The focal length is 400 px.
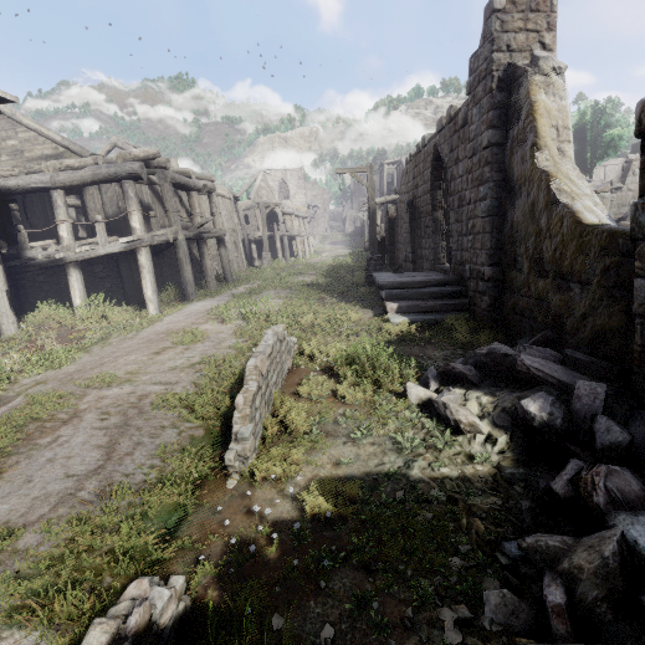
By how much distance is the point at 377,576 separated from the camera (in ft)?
11.3

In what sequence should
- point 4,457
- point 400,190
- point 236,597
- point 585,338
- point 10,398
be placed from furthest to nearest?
point 400,190 > point 10,398 > point 585,338 > point 4,457 > point 236,597

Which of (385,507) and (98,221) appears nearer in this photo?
(385,507)

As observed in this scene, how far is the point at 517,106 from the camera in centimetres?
734

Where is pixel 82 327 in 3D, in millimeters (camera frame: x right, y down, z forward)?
(-7065, 111, 11976)

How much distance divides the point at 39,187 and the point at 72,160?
1.52 meters

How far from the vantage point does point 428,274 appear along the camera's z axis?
1378 centimetres

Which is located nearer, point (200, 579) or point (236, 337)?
point (200, 579)

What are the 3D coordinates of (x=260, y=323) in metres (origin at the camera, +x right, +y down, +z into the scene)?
(-1.56, 0.00, 10.16)

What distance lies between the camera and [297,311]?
1134cm

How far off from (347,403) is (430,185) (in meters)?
10.5

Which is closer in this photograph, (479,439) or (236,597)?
(236,597)

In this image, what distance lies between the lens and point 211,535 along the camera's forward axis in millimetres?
3913

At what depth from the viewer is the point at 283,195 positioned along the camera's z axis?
59.6 metres

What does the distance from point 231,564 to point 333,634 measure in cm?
101

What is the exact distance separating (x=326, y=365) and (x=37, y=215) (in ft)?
46.2

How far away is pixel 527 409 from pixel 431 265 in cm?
1122

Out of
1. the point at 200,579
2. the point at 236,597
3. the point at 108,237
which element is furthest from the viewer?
the point at 108,237

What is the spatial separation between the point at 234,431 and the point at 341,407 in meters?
1.84

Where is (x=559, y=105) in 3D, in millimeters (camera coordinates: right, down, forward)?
(4235, -3882, 6732)

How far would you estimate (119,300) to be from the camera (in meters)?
15.4

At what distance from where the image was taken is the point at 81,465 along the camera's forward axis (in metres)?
4.83

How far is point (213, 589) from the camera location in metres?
3.46
